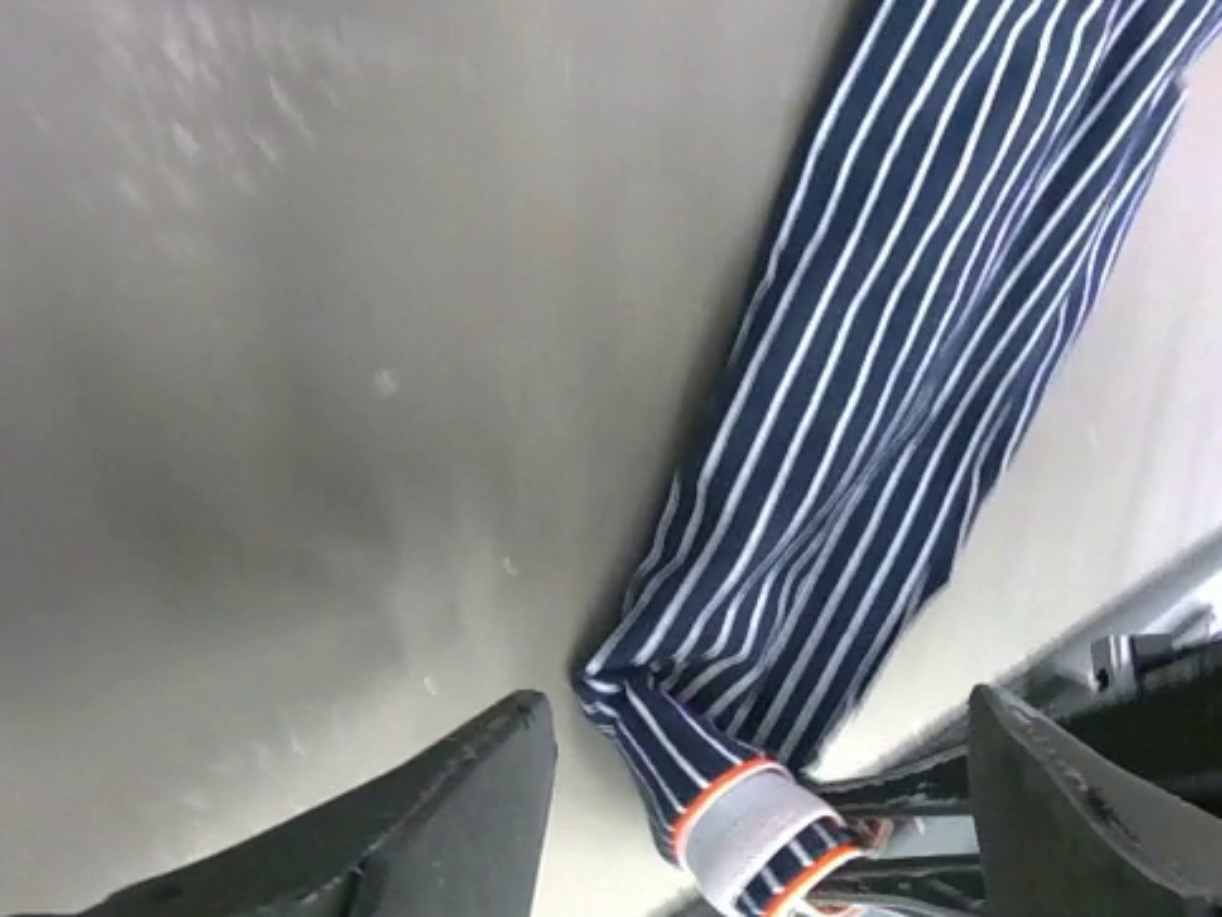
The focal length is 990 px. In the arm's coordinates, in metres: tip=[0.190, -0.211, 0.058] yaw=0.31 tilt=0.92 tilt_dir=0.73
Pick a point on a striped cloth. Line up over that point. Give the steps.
Striped cloth: pixel (998, 117)
Spot straight below the gripper: (548, 604)
Gap right in the picture: about 0.108 m
Gap up in the picture: about 0.072 m
Picture right, in the arm's axes = (cos(yaw), sin(yaw)) = (cos(0.31), sin(0.31)) = (0.952, 0.305)
Picture up, in the arm's axes = (-sin(yaw), cos(yaw)) = (-0.305, 0.952)
Move = gap right * picture right + gap up * picture up = 0.108 * (0.952, 0.305) + 0.072 * (-0.305, 0.952) = (0.081, 0.101) m
New position = tip + move = (0.190, -0.211) + (0.081, 0.101) = (0.271, -0.110) m
Length of the move = sqrt(0.081^2 + 0.101^2) = 0.129 m
Lined up already (within 0.02 m)? 0.129 >= 0.02, so no
